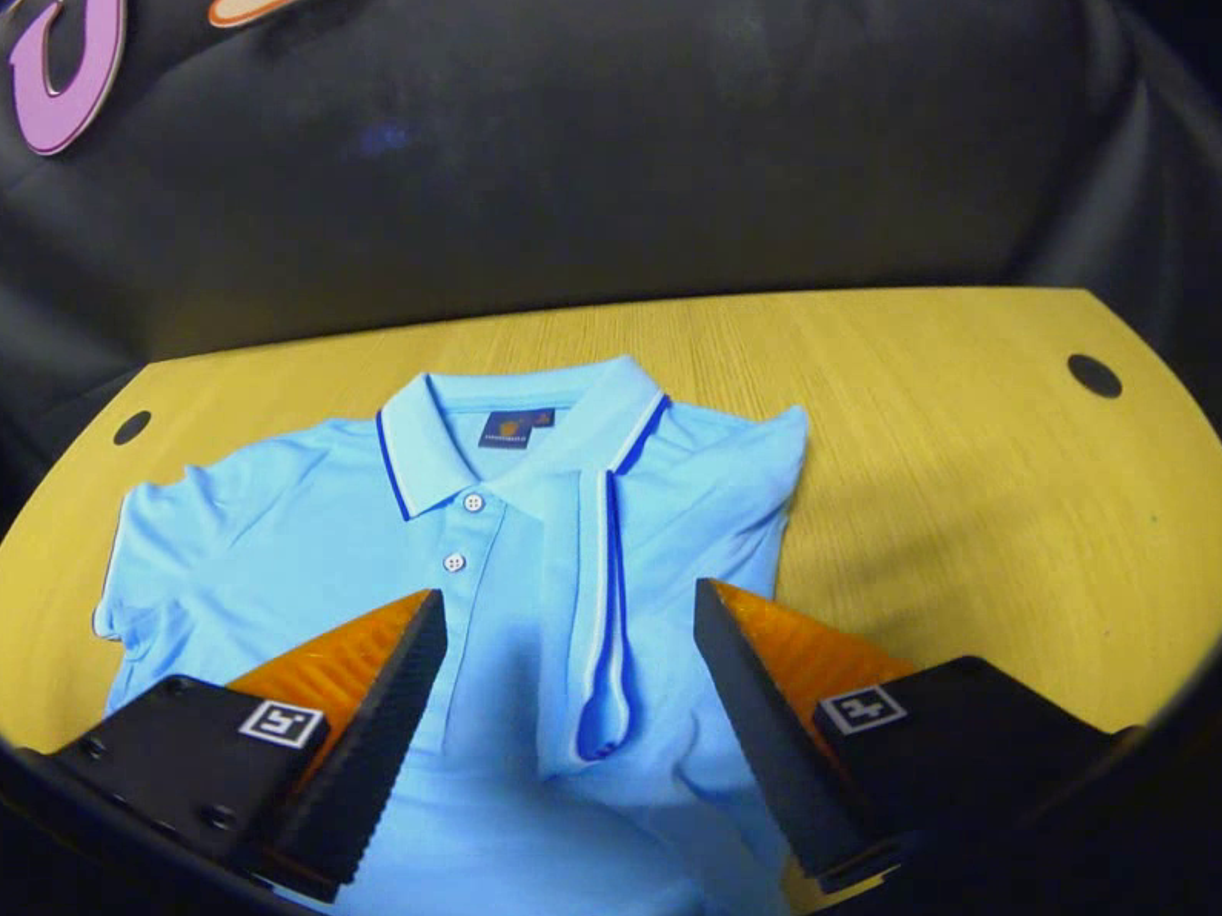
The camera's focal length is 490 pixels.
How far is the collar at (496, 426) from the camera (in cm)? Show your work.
True size ≈ 15.9 cm
Edges: (383, 453), (661, 389)
Size in the image = √((661 - 383)² + (453 - 389)²) = 285 px
Distance = focal length × true size / size in the image = 490 × 15.9 / 285 = 27.3 cm
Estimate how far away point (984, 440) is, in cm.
20.1
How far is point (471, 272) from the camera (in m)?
0.353
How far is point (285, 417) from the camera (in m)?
0.320
